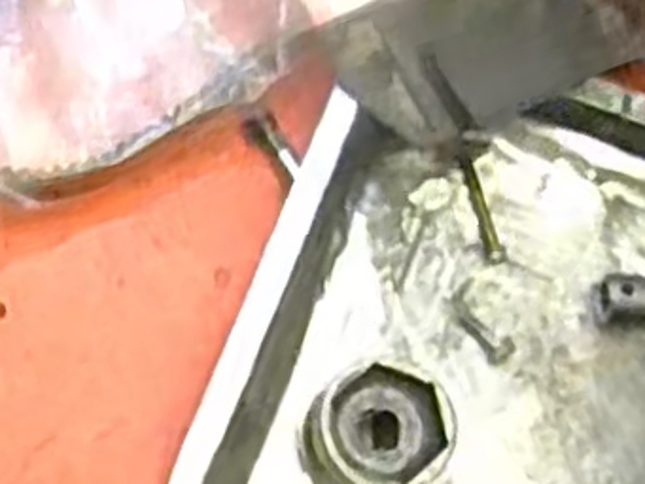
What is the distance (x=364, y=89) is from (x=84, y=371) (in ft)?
0.55

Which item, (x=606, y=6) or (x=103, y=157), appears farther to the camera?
(x=606, y=6)

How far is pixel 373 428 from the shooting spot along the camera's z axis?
48.0cm

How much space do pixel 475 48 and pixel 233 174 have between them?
11.8 centimetres

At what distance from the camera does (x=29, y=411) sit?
0.48 meters

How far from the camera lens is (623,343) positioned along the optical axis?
52.6 cm

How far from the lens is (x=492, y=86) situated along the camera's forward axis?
0.52 meters

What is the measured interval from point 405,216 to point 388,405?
0.321 feet

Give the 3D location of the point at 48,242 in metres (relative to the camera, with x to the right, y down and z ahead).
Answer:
(-0.118, 0.001, 0.493)

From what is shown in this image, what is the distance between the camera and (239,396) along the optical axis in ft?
1.50

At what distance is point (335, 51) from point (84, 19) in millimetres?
112

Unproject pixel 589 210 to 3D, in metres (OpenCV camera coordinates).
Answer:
(0.118, -0.014, 0.536)

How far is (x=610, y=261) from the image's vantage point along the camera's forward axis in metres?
0.53

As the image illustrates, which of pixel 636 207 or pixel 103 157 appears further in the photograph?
pixel 636 207

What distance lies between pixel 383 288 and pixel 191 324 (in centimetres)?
8.5

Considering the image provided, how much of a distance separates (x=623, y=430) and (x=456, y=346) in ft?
0.26

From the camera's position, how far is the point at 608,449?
516 mm

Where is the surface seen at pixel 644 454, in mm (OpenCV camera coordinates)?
(135, 90, 518)

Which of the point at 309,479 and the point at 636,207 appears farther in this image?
the point at 636,207

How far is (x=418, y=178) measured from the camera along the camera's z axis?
20.92 inches

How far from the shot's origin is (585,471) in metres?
0.51
